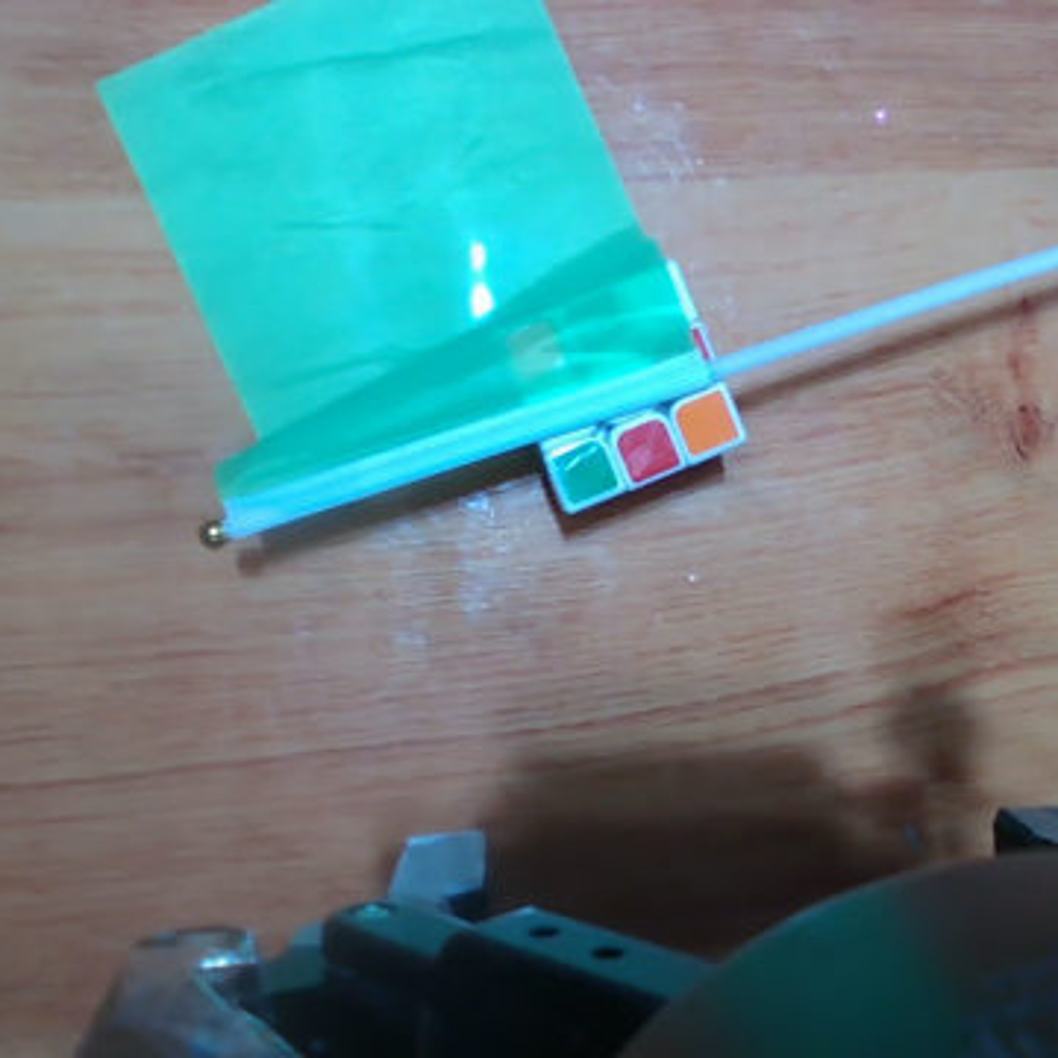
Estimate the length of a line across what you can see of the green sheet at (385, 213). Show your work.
Real size ≈ 13.8 cm
Endpoints: (187, 274), (603, 147)
Size in the image = √((603 - 187)² + (274 - 147)²) = 435 px
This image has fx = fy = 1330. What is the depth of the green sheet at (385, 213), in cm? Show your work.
Depth = focal length × real size / size in the image = 1330 × 13.8 / 435 = 42.2 cm
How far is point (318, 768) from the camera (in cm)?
42.5
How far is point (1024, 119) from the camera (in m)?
0.422
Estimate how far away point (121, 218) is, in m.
0.423
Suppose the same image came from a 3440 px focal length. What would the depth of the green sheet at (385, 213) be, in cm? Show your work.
Depth = focal length × real size / size in the image = 3440 × 13.8 / 435 = 109.1 cm
